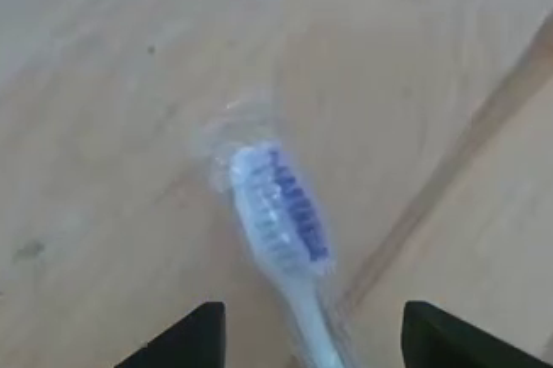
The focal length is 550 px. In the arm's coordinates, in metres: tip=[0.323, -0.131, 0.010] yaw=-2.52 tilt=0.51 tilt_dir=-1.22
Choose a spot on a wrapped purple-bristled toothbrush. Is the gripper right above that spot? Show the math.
Wrapped purple-bristled toothbrush: at (297, 280)
Going straight down, the gripper lands at: (293, 318)
Error right in the image ≈ 0.000 m
Error up in the image ≈ 0.009 m
Image right, in the arm's axes = (cos(yaw), sin(yaw)) = (cos(-2.52), sin(-2.52)) = (-0.813, -0.582)
Image up, in the arm's axes = (-sin(yaw), cos(yaw)) = (0.582, -0.813)
Move = error right * image right + error up * image up = 0.000 * (-0.813, -0.582) + 0.009 * (0.582, -0.813) = (0.005, -0.007) m
New position = tip + move = (0.323, -0.131) + (0.005, -0.007) = (0.328, -0.138) m
Length of the move = sqrt(0.005^2 + (-0.007)^2) = 0.009 m
Lined up (within 0.02 m)? 0.009 < 0.02, so yes
